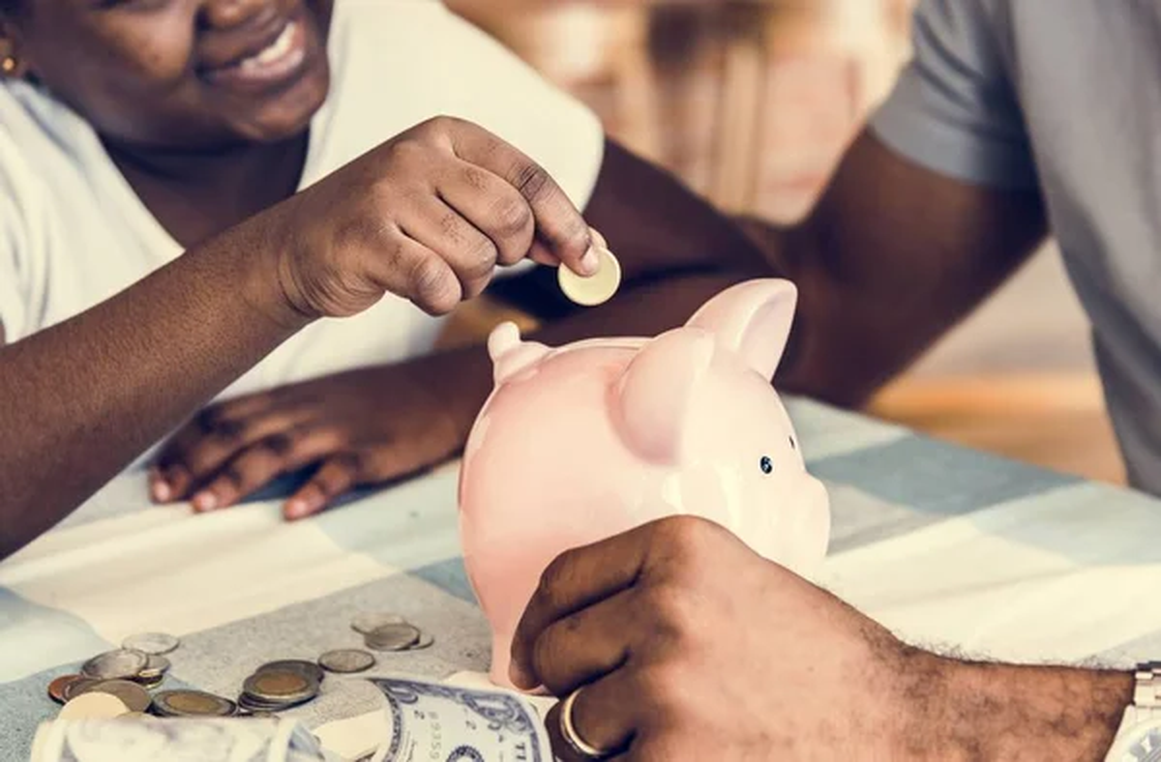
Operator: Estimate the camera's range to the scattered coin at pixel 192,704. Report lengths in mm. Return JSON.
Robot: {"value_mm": 848}
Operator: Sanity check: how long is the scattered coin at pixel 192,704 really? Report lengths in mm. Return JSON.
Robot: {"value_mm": 28}
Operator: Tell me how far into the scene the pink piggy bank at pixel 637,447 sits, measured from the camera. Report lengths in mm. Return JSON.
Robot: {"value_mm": 833}
